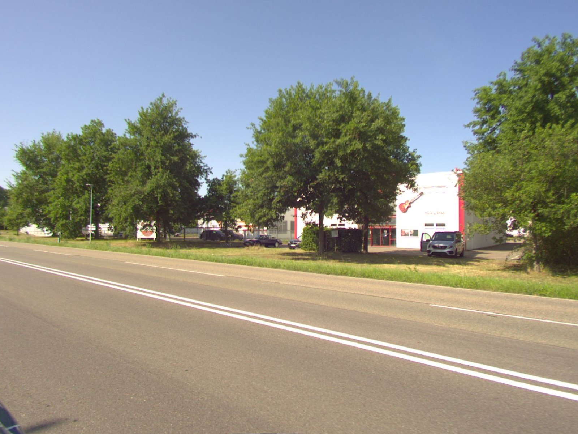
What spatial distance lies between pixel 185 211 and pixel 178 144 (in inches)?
266

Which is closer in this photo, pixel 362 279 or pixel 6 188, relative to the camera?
pixel 362 279

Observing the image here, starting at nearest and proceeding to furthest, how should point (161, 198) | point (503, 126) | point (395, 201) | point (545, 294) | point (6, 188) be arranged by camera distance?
point (545, 294)
point (503, 126)
point (395, 201)
point (161, 198)
point (6, 188)

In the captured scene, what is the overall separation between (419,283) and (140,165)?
29043 millimetres

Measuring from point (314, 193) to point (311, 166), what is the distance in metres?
3.70

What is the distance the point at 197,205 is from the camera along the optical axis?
37.4m

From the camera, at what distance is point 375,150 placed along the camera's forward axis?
19.7m

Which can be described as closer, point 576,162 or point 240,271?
point 240,271

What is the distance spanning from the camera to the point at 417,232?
38.4 meters

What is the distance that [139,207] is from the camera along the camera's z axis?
109 ft

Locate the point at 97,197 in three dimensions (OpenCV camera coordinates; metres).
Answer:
(-22.74, -2.26, 41.54)

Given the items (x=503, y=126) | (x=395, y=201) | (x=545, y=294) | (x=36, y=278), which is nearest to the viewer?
(x=545, y=294)

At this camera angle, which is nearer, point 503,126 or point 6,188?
point 503,126

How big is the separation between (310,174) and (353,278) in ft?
30.0

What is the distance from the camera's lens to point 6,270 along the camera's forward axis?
37.9 feet

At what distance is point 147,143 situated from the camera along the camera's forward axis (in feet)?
110

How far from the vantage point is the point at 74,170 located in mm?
41340

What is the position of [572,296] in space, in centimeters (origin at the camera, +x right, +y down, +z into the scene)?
(636, 174, 847)

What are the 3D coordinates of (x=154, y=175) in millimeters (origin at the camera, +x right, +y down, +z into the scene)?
(-12289, -3723, 32309)

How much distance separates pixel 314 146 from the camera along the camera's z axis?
19.0 metres

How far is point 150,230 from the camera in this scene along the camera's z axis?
38617 mm

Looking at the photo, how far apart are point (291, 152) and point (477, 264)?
12355mm

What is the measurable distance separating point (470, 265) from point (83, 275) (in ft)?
63.7
